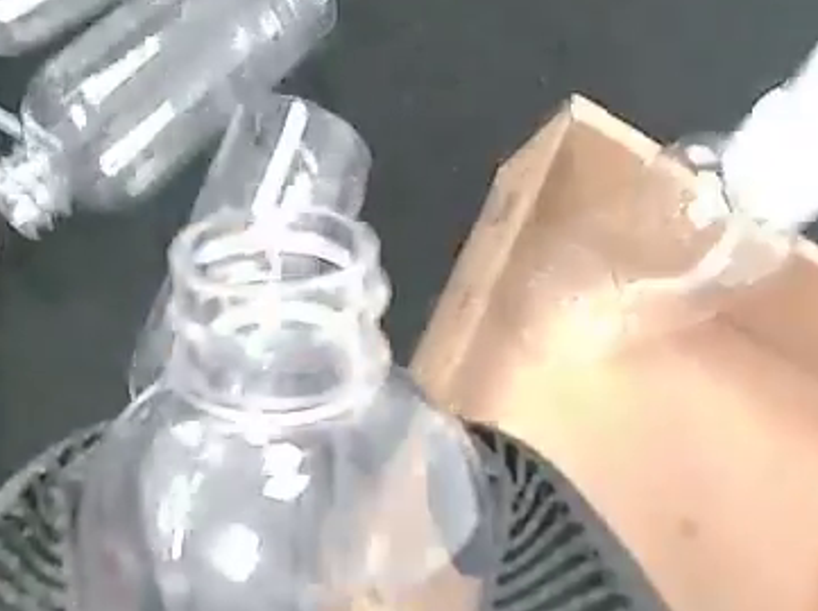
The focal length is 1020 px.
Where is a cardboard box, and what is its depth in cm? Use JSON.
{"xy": [785, 453], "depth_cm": 32.8}
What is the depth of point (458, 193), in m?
0.32
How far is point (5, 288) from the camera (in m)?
0.28
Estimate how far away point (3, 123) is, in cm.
29.0
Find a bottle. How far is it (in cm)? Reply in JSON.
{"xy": [150, 84], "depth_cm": 28.7}
